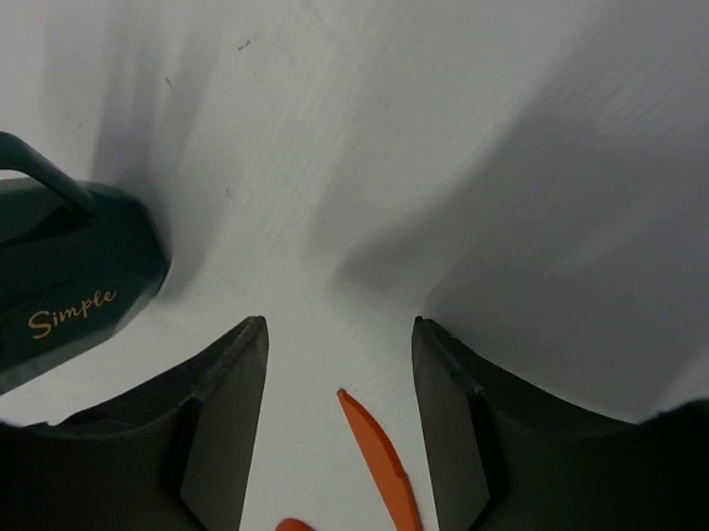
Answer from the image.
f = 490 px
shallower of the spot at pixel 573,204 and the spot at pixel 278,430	The spot at pixel 573,204
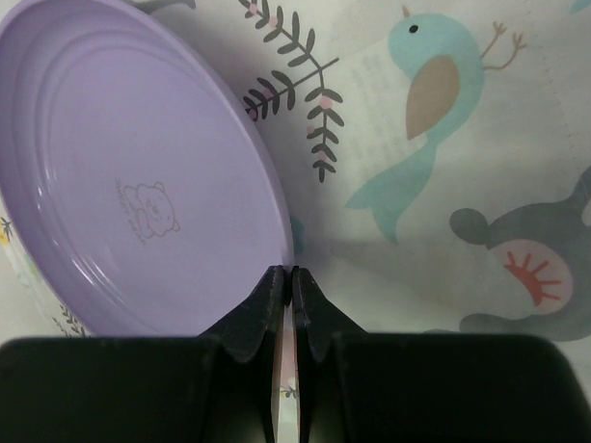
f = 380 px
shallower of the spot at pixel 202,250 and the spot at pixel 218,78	The spot at pixel 218,78
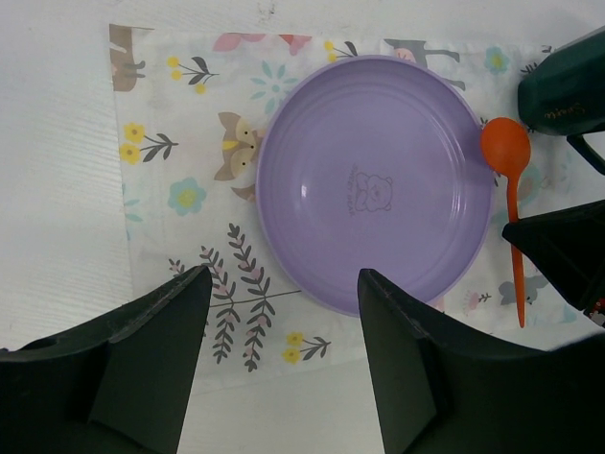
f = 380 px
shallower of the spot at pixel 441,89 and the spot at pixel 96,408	The spot at pixel 96,408
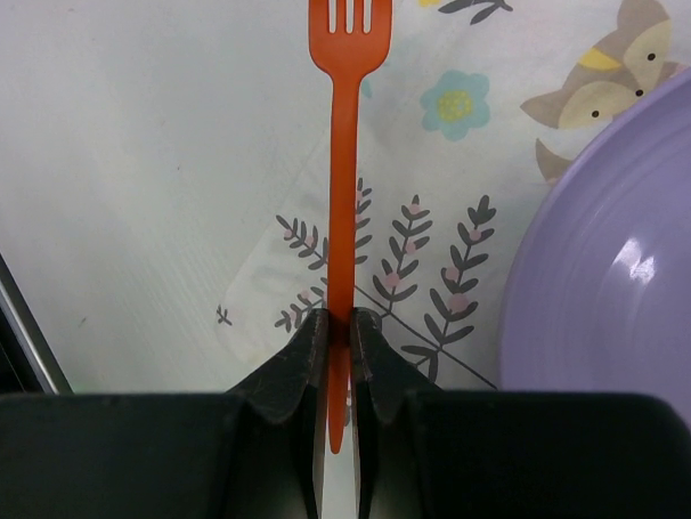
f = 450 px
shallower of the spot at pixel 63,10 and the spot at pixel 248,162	The spot at pixel 248,162
